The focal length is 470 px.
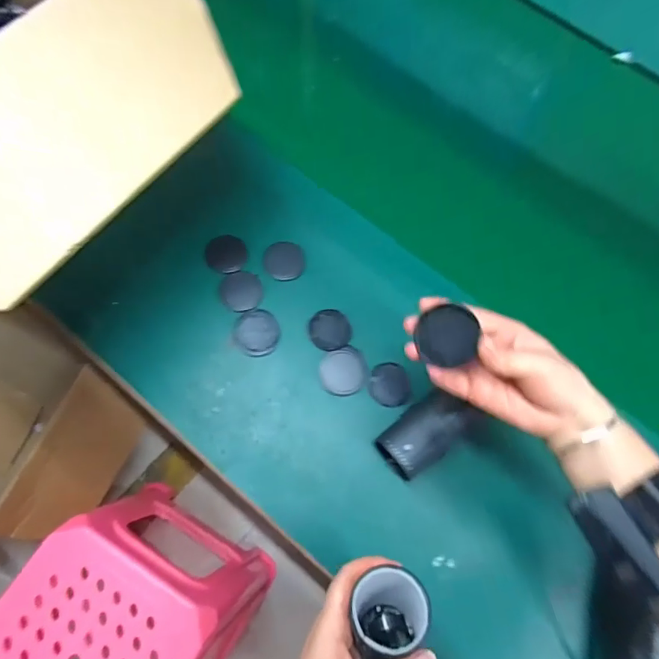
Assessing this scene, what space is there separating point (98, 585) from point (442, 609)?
1.697ft

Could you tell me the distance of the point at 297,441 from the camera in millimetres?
514

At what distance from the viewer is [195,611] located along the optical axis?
697 mm

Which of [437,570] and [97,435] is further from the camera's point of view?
[97,435]

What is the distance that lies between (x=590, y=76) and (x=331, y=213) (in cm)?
61.7

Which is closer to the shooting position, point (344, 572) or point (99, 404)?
point (344, 572)

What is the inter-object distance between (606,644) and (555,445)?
0.23 meters

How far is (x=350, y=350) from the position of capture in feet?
1.81

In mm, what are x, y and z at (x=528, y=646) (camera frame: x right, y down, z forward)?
(198, 316, 472)

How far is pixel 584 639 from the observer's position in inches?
18.26

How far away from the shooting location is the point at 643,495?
1.067ft

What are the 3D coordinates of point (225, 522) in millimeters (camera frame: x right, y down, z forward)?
(-248, 460, 1126)

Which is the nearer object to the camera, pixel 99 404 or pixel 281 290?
pixel 281 290

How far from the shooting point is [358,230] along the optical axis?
0.62 m

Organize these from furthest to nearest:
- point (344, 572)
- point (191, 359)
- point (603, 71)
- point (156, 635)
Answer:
1. point (603, 71)
2. point (156, 635)
3. point (191, 359)
4. point (344, 572)

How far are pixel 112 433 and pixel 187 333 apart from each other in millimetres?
503

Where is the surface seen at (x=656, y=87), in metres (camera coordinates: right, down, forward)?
(0.547, -0.405, 0.793)

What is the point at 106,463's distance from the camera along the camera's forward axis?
3.094ft

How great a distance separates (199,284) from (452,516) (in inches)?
15.62

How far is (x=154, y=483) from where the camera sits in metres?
1.18

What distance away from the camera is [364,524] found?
49.9cm

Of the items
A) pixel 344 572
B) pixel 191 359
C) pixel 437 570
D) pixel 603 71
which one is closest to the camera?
pixel 344 572

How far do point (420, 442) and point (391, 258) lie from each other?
24.8 centimetres
